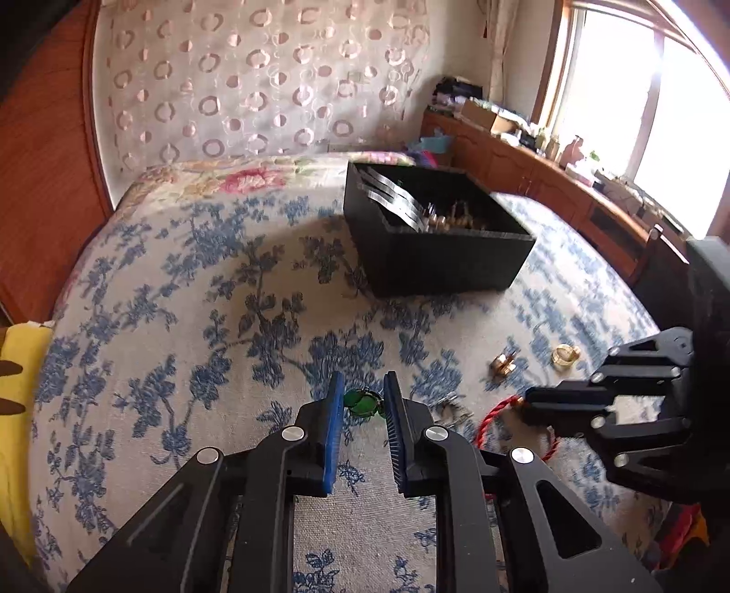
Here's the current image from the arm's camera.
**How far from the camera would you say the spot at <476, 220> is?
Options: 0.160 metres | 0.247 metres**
0.247 metres

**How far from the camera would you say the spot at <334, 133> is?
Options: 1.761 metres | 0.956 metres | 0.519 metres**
1.761 metres

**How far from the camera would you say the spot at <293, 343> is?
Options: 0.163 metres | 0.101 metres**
0.163 metres

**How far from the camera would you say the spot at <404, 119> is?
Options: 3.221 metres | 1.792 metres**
1.792 metres

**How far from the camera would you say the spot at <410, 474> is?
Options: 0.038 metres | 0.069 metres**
0.069 metres

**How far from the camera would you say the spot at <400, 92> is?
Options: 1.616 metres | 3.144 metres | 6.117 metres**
1.616 metres

